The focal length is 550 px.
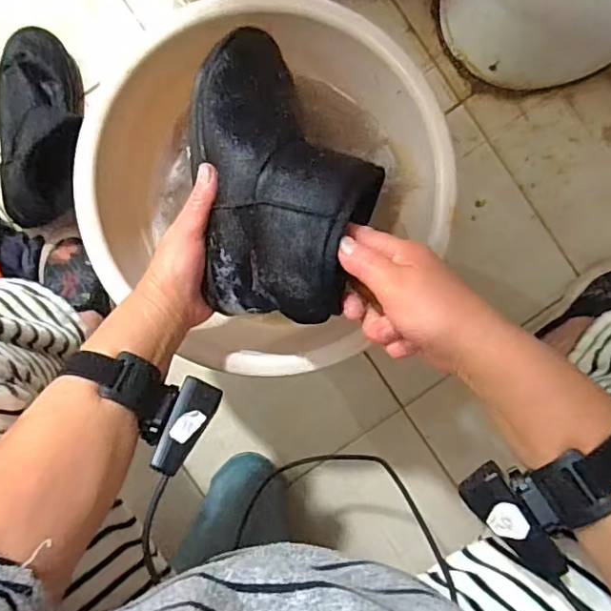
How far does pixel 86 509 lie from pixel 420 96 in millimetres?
420

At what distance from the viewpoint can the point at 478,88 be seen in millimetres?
753

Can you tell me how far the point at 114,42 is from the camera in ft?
2.439

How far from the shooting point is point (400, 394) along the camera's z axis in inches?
30.24

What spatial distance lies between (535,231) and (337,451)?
1.348ft

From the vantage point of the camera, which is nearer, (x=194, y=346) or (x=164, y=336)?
(x=164, y=336)

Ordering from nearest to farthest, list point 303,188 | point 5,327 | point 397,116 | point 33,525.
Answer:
point 33,525 < point 303,188 < point 5,327 < point 397,116

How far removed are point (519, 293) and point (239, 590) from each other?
58.3 cm

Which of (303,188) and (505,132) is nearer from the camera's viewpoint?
(303,188)

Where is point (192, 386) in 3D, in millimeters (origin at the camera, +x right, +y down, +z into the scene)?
(-84, 60, 402)

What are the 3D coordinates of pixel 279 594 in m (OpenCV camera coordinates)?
(-0.015, 0.165, 0.312)

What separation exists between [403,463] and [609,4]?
582 mm

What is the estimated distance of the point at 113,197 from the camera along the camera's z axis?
503 millimetres

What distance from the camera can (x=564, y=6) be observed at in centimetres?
39.2

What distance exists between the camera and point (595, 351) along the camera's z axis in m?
0.545

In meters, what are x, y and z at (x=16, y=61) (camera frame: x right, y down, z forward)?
(-0.358, -0.302, 0.674)

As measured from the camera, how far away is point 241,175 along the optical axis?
0.410 metres

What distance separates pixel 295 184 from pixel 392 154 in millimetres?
198

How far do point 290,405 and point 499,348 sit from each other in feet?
1.570

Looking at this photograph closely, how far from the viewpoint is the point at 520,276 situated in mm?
760

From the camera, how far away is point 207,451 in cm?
76.0

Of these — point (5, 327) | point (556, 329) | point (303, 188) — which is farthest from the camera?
point (556, 329)

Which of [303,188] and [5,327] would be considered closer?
[303,188]
